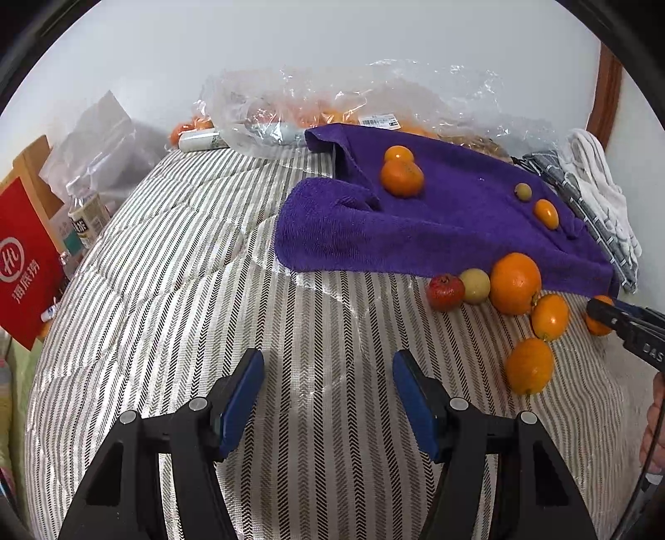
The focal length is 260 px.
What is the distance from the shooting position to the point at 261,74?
0.265 metres

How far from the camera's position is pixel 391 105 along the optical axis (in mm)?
309

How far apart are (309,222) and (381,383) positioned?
0.309ft

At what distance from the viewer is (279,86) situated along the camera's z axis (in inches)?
10.67

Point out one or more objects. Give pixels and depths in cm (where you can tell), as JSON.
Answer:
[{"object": "bottle", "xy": [87, 220]}, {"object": "red fruit", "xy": [446, 292], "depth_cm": 13.6}, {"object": "red paper bag", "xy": [23, 266]}]

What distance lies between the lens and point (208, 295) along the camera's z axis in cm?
14.3

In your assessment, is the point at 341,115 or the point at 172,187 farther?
the point at 341,115

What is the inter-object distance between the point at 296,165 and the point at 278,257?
15.4cm

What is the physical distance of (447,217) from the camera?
202mm

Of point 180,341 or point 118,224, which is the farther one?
point 118,224

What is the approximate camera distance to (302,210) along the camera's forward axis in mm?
141

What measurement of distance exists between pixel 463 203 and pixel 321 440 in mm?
244

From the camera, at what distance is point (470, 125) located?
307 millimetres

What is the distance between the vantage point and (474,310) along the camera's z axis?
0.488ft

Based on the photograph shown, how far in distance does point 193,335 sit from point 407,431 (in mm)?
120

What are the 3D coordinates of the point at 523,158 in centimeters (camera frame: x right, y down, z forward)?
(37.5, -24.9, 33.6)

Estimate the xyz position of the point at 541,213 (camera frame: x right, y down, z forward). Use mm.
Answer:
(262, -92, 223)

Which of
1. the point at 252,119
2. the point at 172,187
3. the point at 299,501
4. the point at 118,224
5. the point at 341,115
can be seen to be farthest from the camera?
the point at 341,115
